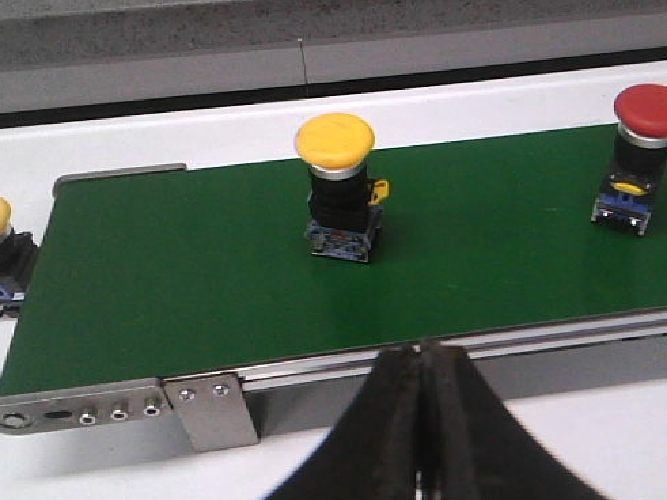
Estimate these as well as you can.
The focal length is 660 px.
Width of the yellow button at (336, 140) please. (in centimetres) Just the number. 3.6
